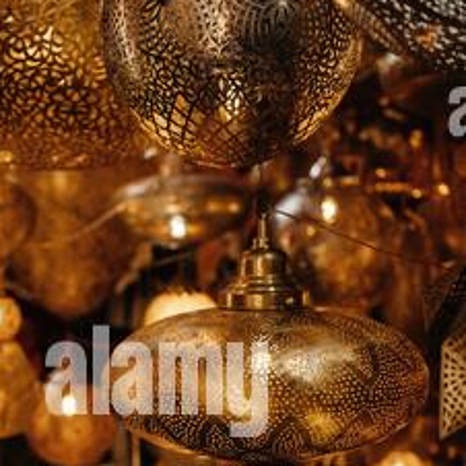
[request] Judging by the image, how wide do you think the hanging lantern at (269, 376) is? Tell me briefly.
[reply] About 0.34 meters.
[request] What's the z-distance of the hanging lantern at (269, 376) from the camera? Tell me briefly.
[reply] Somewhere near 1.77 meters.
